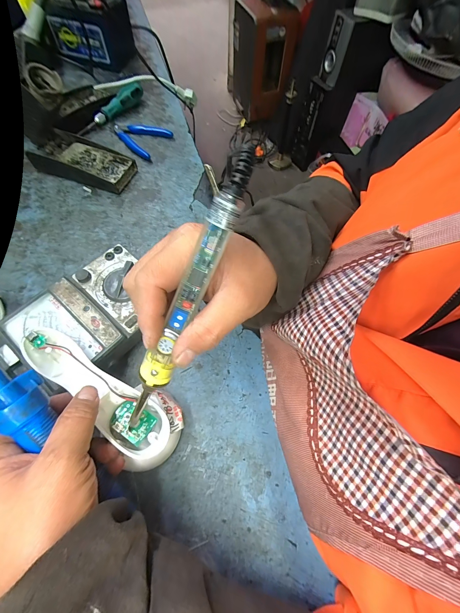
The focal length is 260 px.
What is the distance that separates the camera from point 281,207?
0.823 ft

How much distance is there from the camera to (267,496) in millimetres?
272

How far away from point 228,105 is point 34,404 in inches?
96.15

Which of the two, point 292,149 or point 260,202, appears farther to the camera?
point 292,149

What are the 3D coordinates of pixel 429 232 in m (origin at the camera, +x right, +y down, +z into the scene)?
(0.132, -0.049, 0.173)

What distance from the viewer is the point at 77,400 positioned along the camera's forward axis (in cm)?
20.9

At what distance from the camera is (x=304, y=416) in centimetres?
22.0

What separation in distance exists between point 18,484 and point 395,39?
5.577ft

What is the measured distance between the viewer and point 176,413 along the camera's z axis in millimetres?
264

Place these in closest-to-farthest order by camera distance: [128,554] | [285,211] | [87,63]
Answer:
[128,554] → [285,211] → [87,63]

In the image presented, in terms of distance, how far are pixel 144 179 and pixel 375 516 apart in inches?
20.37

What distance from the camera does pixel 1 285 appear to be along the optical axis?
1.176ft

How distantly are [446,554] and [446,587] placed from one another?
12 mm

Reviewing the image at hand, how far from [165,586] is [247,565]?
136 millimetres

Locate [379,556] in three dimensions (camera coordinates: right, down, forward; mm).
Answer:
(87, 144, 151)

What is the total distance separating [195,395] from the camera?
1.023 ft

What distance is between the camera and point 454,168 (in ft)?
0.564

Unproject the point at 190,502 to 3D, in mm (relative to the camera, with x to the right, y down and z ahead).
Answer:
(-40, 201, 268)

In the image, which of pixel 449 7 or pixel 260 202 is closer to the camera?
pixel 260 202

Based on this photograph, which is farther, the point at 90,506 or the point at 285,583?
the point at 285,583

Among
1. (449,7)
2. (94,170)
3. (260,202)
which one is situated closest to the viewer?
(260,202)

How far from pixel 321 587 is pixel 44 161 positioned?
2.158 ft

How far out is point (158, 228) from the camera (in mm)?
413
